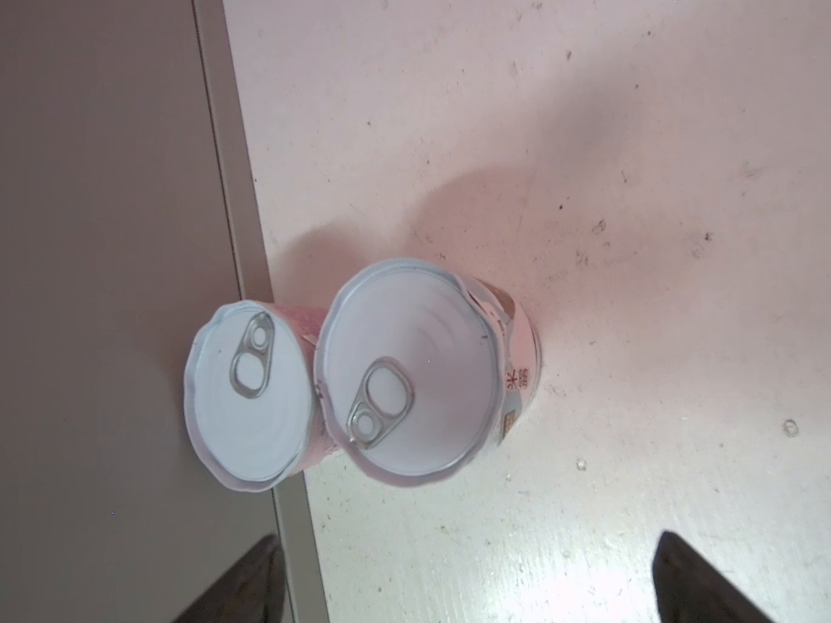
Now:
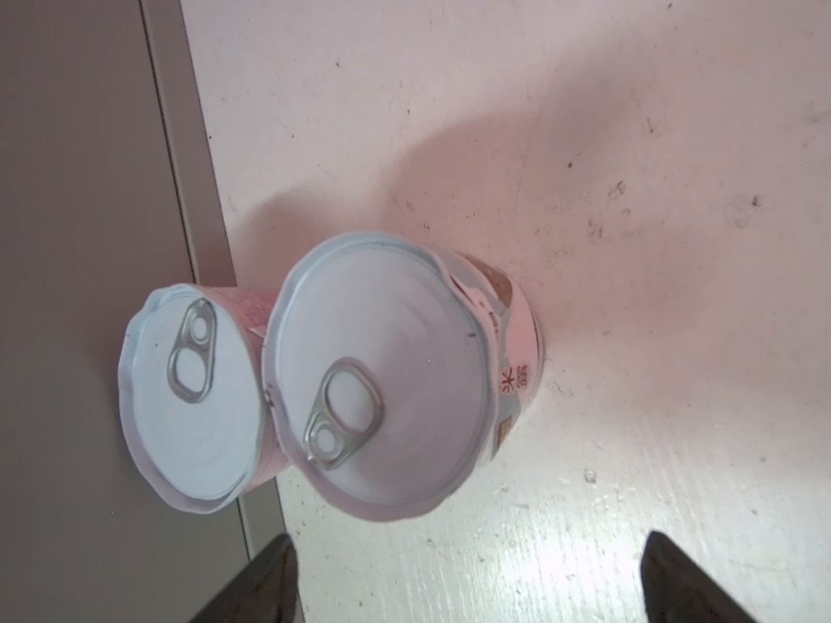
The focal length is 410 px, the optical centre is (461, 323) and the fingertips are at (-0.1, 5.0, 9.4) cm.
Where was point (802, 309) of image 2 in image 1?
[747, 322]
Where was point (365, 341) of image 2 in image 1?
[399, 344]
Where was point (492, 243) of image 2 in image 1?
[498, 270]
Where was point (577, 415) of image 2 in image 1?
[569, 412]
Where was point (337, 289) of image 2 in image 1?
[377, 303]
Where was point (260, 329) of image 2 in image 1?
[311, 336]
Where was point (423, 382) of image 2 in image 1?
[446, 375]
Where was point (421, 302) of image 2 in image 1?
[445, 313]
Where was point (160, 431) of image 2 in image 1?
[219, 424]
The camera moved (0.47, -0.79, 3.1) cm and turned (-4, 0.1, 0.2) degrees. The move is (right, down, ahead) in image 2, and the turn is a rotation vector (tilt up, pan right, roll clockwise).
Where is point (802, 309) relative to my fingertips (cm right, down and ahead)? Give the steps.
Same point in image 1: (747, 322)
Lens distortion: small
Corrected for the turn = (747, 322) rotated by (4, -0.1, -0.2) degrees = (747, 292)
Shift in x = 747 - 802 = -55 px
Pixels from centre = 747 - 461 = 286 px
Depth = (focal length · move right - pixels from centre · move ahead) / shift = (410 · 0.47 - 286 · 3.1) / (-55) = (192.7 - 886.6) / (-55) = -693.9 / (-55) = 12.6 cm
Right of the camera = (x - centre x) · depth / focal length = (802 - 461) · 12.6 / 410 = 10.5 cm
Down from the camera = (y - centre y) · depth / focal length = (309 - 323) · 12.6 / 410 = -0.4 cm
From the fingertips = (right, down, depth) - fingertips = (10.5, -0.4, 12.6) - (-0.1, 5.0, 9.4) = (10.6, -5.4, 3.2) cm
If I closed now, would that point be between the fingertips? no
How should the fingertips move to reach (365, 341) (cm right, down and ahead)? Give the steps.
Same point in image 1: (399, 344)
Lens distortion: small
Corrected for the turn = (399, 344) rotated by (4, -0.1, -0.2) degrees = (398, 316)
Shift in x = 398 - 365 = 33 px
Pixels from centre = 398 - 461 = -63 px
Depth = (focal length · move right - pixels from centre · move ahead) / shift = (410 · 0.47 - (-63) · 3.1) / 33 = (192.7 - (-195.3)) / 33 = 388 / 33 = 11.8 cm
Right of the camera = (x - centre x) · depth / focal length = (365 - 461) · 11.8 / 410 = -2.8 cm
Down from the camera = (y - centre y) · depth / focal length = (341 - 323) · 11.8 / 410 = 0.5 cm
From the fingertips = (right, down, depth) - fingertips = (-2.8, 0.5, 11.8) - (-0.1, 5.0, 9.4) = (-2.7, -4.5, 2.4) cm
If I closed now, would that point be between the fingertips? no
